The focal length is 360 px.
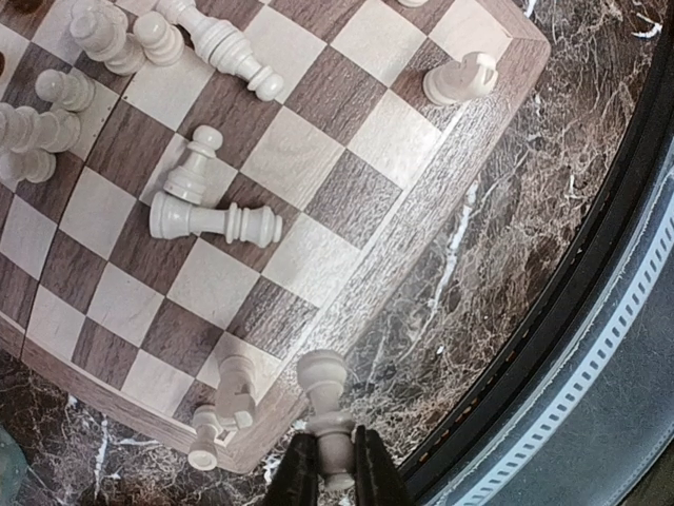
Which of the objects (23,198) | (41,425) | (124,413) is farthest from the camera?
(41,425)

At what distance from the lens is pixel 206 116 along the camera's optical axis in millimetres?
126

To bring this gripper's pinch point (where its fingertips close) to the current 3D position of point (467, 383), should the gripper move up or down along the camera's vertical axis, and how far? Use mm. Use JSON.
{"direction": "down", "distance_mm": 29}

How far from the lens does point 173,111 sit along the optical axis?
0.123 m

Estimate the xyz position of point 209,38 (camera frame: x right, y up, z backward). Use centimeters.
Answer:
(-4.1, 7.4, -10.5)

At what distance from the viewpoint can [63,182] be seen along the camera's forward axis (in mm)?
121

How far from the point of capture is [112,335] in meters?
0.143

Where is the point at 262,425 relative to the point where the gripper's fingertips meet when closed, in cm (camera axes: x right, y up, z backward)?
(-3.6, -3.3, -7.6)

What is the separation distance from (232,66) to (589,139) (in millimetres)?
212

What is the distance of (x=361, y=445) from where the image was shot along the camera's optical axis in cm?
8.0

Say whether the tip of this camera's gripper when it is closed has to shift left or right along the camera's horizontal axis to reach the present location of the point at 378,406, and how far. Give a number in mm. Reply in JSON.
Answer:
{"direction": "right", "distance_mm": 28}

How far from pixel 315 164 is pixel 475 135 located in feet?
0.238

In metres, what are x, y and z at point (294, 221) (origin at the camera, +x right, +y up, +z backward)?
(-0.013, 0.013, -0.143)

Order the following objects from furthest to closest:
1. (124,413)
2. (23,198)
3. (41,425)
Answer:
(41,425) > (124,413) > (23,198)

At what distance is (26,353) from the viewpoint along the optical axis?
13.7 centimetres

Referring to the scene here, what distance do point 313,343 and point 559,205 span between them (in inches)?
6.57

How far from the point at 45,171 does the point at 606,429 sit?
0.486 meters

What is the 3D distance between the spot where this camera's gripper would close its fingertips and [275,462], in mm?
146

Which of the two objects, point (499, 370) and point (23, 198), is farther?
point (499, 370)

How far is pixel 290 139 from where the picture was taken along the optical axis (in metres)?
0.134

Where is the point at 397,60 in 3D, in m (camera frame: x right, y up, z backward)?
(0.028, 0.079, -0.131)

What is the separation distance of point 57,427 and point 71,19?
242 mm

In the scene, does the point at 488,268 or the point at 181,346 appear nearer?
the point at 181,346

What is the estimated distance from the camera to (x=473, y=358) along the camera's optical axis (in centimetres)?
20.8

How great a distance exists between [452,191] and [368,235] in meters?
0.043

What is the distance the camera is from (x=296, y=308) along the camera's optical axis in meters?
0.154
